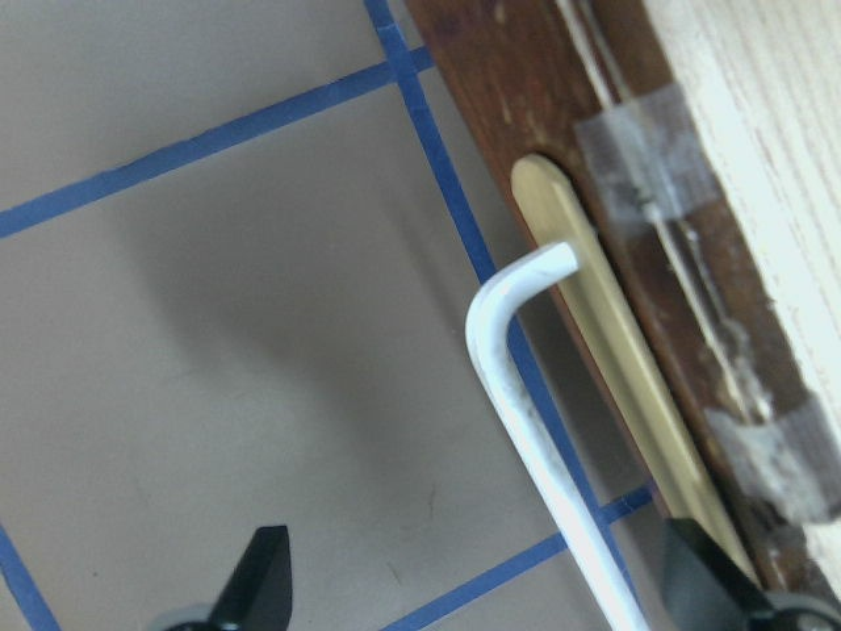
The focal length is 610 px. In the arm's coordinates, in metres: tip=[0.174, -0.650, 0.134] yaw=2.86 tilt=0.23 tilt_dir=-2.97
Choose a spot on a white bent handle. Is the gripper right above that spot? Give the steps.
White bent handle: at (549, 263)
Spot straight below the gripper: (395, 435)
Offset right in the image ≈ 0.015 m
Offset up in the image ≈ 0.070 m
Image right, in the arm's axes = (cos(yaw), sin(yaw)) = (cos(2.86), sin(2.86)) = (-0.961, 0.278)
Image up, in the arm's axes = (-sin(yaw), cos(yaw)) = (-0.278, -0.961)
Move = offset right · image right + offset up · image up = 0.015 · (-0.961, 0.278) + 0.070 · (-0.278, -0.961) = (-0.034, -0.063) m
New position = tip + move = (0.174, -0.650) + (-0.034, -0.063) = (0.140, -0.713) m
Length of the move = √((-0.034)² + (-0.063)²) = 0.072 m
Lined up (within 0.02 m)? 0.072 ≥ 0.02, so no
